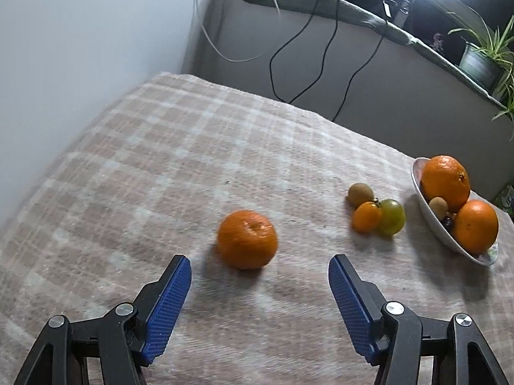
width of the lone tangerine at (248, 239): 3.9 cm
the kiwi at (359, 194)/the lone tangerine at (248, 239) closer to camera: the lone tangerine
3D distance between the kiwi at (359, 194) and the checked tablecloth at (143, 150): 20.9 cm
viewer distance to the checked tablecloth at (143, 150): 21.4 cm
